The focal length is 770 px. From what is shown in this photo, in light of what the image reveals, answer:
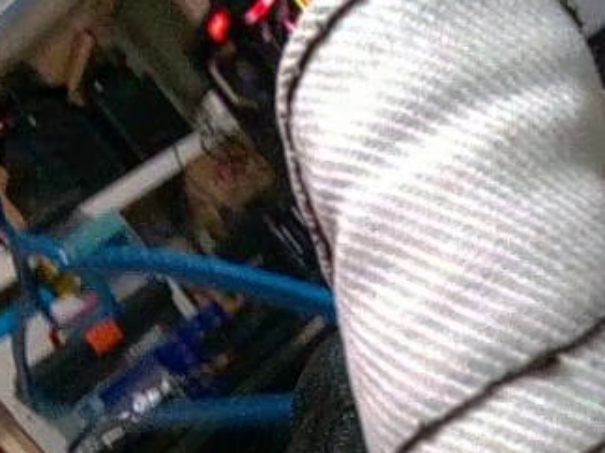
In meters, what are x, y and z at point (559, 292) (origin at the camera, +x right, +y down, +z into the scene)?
(0.020, 0.005, 0.059)

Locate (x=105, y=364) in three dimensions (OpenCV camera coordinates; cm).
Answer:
(-29.1, 20.7, 115.6)

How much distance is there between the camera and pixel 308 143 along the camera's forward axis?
0.06m

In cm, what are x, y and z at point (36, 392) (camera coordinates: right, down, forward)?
(-38.6, 24.4, 113.4)

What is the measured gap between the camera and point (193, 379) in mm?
950

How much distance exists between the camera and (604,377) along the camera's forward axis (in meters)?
0.06

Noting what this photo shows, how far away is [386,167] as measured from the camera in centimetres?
6.2

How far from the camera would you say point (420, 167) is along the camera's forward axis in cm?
6.0

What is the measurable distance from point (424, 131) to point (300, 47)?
0.01 m

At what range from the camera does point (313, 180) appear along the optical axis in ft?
0.21

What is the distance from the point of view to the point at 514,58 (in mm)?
61

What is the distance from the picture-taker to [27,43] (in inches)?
12.22

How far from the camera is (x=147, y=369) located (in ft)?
3.59

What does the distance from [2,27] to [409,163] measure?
0.28 meters
